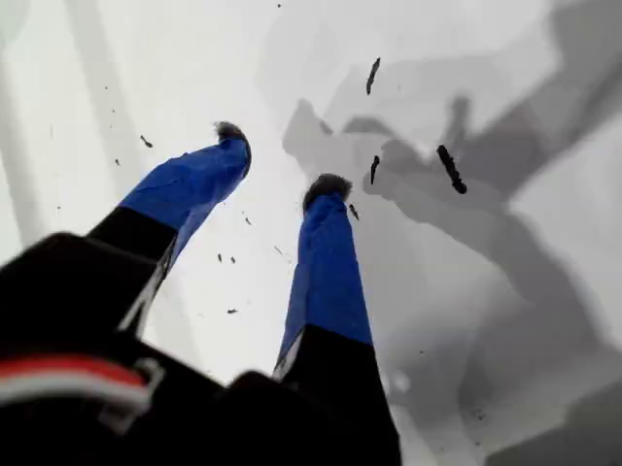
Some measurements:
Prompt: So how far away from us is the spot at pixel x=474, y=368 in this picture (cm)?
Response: 15.8 cm

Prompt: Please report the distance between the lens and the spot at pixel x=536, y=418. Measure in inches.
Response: 5.8 in

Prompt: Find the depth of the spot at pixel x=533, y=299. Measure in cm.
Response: 14.1 cm

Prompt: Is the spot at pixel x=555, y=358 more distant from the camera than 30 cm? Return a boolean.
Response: false

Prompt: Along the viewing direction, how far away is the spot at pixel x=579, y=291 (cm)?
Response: 13.3 cm

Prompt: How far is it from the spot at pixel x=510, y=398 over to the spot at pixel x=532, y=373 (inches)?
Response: 0.5 in

